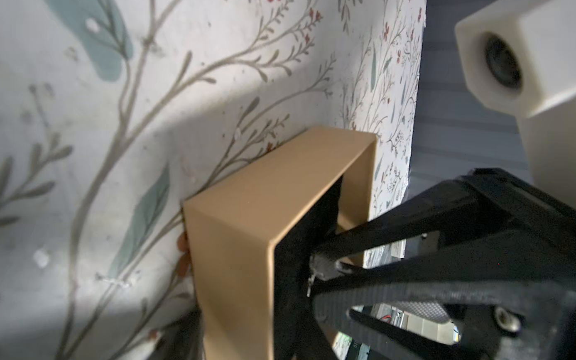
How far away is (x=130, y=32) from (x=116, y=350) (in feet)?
0.244

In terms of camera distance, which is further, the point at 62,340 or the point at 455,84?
the point at 455,84

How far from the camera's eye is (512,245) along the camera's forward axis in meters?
0.106

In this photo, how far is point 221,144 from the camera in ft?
0.292

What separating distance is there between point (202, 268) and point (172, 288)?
11 mm

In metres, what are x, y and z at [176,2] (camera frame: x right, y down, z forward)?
(-0.028, -0.041, 0.064)

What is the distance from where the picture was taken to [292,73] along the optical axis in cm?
12.0

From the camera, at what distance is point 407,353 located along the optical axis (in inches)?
4.59

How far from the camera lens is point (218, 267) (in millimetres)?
79

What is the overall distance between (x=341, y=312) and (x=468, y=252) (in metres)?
0.049

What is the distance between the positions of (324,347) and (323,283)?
0.137 feet

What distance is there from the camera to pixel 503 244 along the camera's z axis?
108 mm

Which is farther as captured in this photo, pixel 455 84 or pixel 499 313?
pixel 455 84

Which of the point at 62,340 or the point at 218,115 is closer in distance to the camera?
the point at 62,340

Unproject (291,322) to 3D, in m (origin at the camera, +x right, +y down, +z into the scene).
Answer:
(0.000, 0.055, 0.121)

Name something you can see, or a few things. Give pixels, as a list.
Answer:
- earring (308, 284)

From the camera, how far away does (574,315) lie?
89 millimetres

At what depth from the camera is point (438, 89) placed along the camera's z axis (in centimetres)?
46.0
